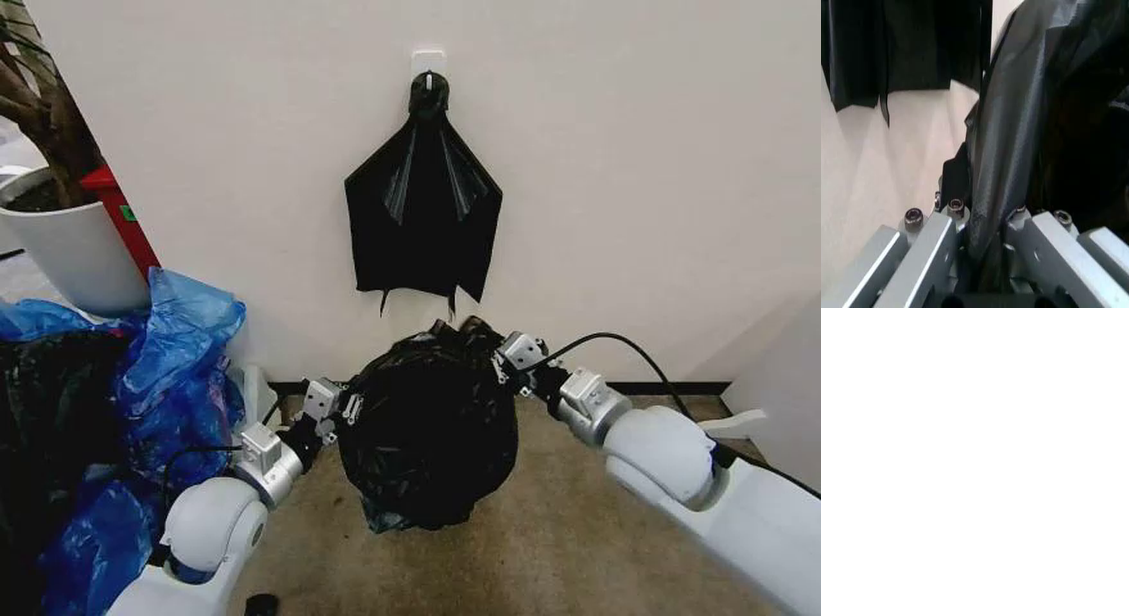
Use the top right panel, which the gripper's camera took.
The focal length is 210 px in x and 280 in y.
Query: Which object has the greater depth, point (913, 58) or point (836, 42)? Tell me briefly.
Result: point (913, 58)
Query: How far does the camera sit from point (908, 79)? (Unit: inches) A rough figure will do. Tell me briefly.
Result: Looks like 13 inches.
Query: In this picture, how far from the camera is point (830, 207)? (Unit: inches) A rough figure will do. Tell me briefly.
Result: The camera is 13 inches from point (830, 207).
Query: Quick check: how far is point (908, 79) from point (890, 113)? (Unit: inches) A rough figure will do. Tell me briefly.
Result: About 2 inches.
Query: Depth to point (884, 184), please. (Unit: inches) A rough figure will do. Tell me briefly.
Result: Around 16 inches.
